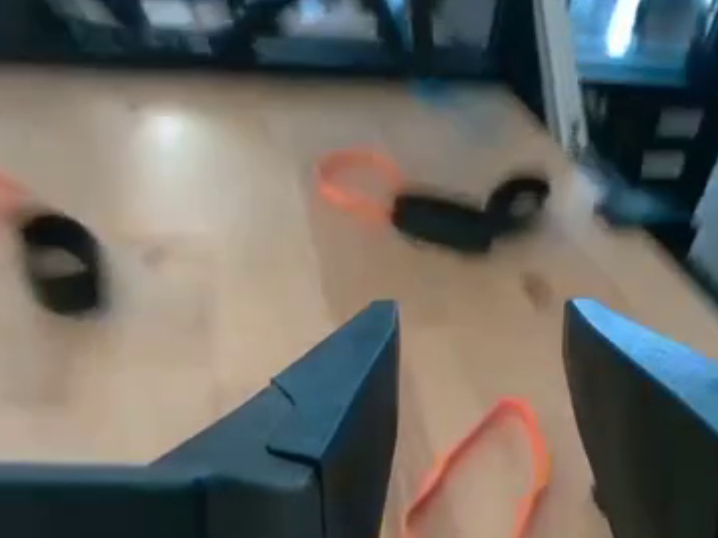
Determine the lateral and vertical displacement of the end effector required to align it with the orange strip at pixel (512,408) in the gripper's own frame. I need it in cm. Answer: Right 2.3 cm, down 9.2 cm
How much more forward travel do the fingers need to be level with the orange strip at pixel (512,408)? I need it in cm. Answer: 11.0 cm
